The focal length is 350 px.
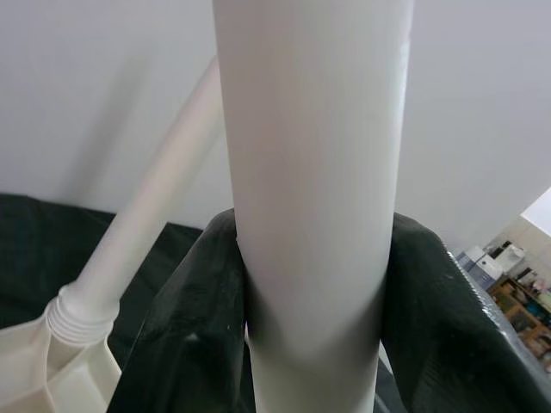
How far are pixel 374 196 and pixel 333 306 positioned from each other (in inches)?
0.86

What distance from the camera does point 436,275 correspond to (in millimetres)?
59

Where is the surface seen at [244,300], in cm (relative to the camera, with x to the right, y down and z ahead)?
(-0.8, 2.0, 7.4)

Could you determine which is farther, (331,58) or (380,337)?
(380,337)

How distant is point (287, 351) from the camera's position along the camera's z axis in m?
0.071

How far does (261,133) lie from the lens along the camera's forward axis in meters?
0.059

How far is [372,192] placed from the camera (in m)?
0.061

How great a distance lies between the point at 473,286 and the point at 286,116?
0.042m

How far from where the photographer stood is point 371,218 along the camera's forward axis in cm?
6.2

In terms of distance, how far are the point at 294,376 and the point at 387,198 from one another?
4.2 cm

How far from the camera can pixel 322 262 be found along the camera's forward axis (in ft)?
0.204

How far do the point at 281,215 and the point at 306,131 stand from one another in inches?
0.60

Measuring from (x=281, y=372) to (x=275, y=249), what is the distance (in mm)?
29

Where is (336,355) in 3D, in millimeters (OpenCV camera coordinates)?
(11, 30, 70)

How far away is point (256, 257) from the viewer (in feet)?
0.217

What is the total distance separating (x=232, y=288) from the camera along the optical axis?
6.2 centimetres

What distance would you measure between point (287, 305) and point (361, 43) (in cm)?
4.7

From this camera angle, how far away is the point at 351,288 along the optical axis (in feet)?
0.213

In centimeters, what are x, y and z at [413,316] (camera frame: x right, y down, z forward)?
(2.3, 1.9, 6.0)
